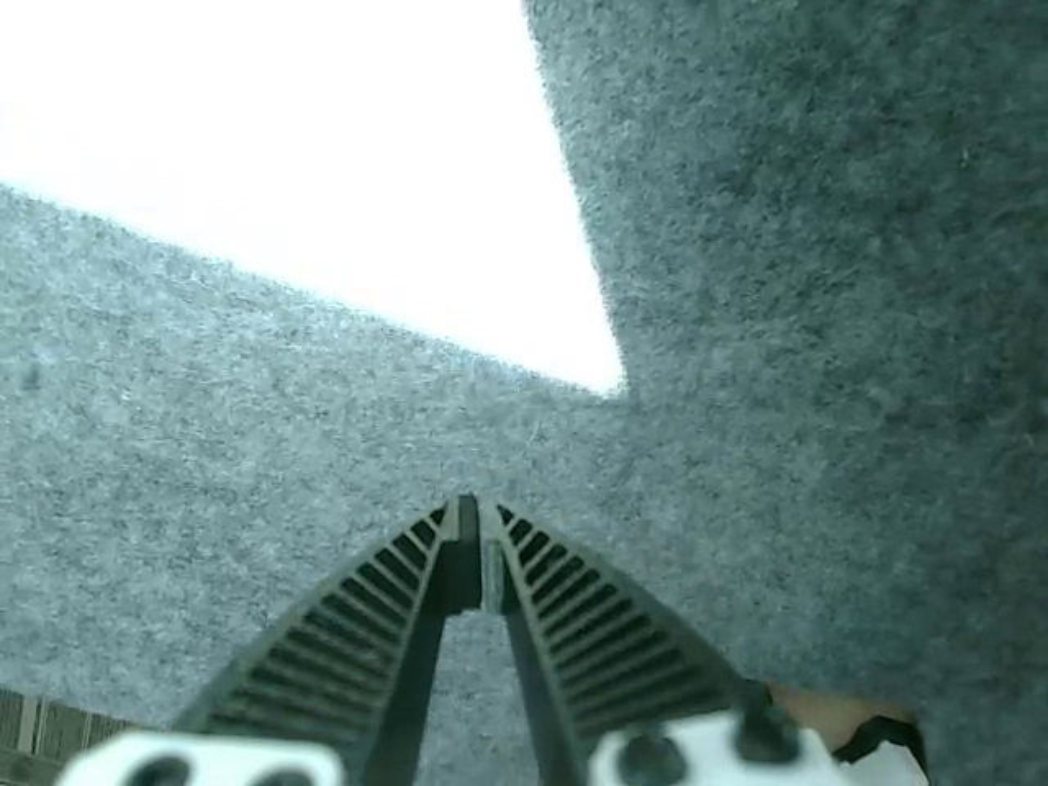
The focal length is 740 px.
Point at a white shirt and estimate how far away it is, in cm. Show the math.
Location: (329, 182)
Edge pixels: (36, 196), (572, 196)
Size in pixels = 572 - 36 = 536 px
Physical size ≈ 14.5 cm
Depth = focal length * physical size / size in pixels = 740 * 14.5 / 536 = 20.0 cm
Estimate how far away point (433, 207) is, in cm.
19.8
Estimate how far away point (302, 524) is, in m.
0.234
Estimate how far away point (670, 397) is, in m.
0.215
